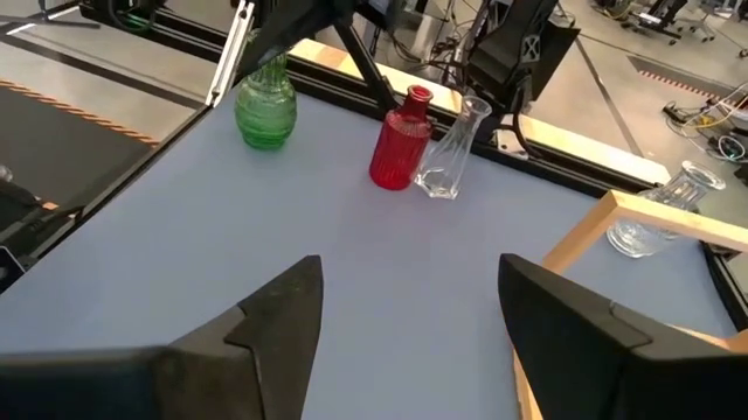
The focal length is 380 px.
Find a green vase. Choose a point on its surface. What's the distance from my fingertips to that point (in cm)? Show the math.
Where the fingertips would meet: pixel (409, 276), depth ~ 10.9 cm
Green vase: pixel (265, 111), depth ~ 43.5 cm
Forward = object depth - fingertip depth = 43.5 - 10.9 = 32.6 cm
Right of the fingertips ~ -13.2 cm
Down from the fingertips ~ -13.3 cm
Distance = sqrt(forward**2 + right**2 + down**2) = sqrt(32.6**2 + (-13.2)**2 + (-13.3)**2) = 37.6 cm
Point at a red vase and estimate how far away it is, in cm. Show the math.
Pixel: (402, 139)
Opposite edges: (383, 187), (423, 87)
Apparent size = sqrt((423 - 383)**2 + (187 - 87)**2) = 108 px
Actual size ~ 12.8 cm
Depth = focal length * actual size / apparent size = 380 * 12.8 / 108 = 45.0 cm
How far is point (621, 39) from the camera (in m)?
4.392
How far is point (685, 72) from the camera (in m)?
3.901
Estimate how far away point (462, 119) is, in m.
0.441
